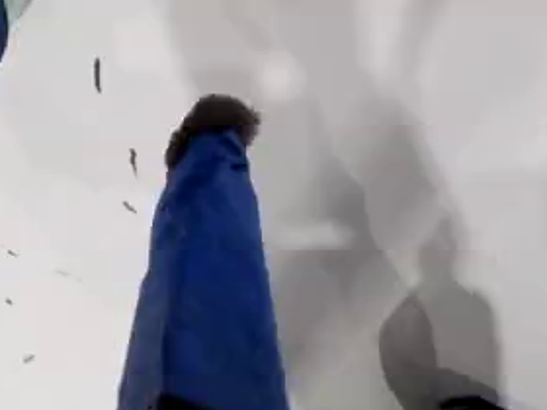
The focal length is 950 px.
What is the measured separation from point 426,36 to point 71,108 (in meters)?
0.114

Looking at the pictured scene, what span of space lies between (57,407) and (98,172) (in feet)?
0.335

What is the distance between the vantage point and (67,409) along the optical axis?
356mm

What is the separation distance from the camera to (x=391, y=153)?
281 mm

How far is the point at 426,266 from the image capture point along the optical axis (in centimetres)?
29.2

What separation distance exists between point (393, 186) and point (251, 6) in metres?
0.067

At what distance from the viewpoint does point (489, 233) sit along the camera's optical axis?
281 millimetres

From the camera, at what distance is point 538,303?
28.2 cm

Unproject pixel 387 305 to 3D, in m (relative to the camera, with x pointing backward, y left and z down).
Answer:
(-0.302, -0.035, 0.031)

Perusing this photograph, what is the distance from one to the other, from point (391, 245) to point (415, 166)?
2.7 centimetres

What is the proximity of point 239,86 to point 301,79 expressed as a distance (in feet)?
0.063

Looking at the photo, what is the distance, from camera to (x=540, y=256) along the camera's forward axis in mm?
276

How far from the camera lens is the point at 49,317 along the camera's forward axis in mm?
340

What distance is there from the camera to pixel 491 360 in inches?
11.68

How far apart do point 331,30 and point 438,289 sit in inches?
3.34

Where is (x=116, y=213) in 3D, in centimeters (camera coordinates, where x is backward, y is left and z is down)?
(-31.5, 5.2, 0.3)

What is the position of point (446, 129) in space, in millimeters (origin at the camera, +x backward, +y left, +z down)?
(-273, -48, -21)

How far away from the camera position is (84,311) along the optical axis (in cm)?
33.5
